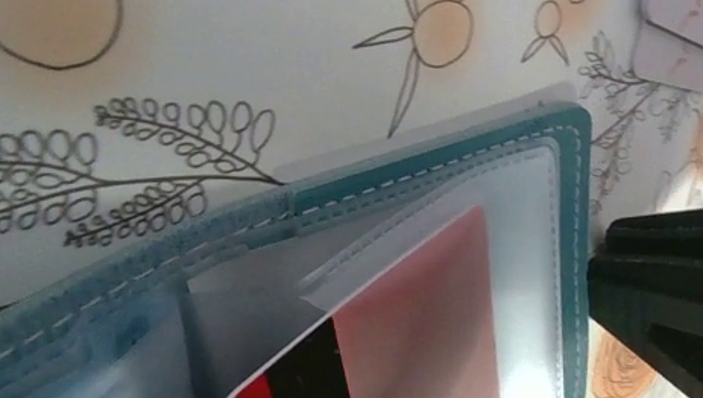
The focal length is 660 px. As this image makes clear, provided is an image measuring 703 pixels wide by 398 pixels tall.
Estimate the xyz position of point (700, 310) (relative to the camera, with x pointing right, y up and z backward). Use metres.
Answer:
(0.057, -0.018, -0.099)

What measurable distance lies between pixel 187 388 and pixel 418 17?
0.179 ft

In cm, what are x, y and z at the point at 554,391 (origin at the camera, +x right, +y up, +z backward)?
(4.1, -3.9, -12.6)

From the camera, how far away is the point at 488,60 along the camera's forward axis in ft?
0.32

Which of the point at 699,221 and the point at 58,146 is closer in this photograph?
the point at 58,146

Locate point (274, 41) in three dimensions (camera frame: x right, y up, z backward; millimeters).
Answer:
(-8, 18, -78)

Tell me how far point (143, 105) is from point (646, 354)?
0.10 m

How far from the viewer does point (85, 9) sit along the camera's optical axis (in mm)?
67

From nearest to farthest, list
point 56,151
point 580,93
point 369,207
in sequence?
1. point 56,151
2. point 369,207
3. point 580,93

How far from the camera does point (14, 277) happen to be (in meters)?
0.07

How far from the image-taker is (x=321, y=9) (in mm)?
81

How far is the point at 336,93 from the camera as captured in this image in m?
0.09

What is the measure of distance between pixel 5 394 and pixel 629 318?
0.322ft

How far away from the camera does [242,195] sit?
81 mm

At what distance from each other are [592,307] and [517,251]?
28 mm

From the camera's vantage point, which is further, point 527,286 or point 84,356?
point 527,286

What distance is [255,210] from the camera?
83 mm

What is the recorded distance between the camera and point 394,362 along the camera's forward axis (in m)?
0.09

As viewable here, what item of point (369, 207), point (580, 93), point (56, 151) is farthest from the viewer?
point (580, 93)

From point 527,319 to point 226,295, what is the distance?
0.194 feet

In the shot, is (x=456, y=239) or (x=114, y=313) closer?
(x=114, y=313)

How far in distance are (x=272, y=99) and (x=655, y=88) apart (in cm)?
8.5

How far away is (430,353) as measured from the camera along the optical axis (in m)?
0.10
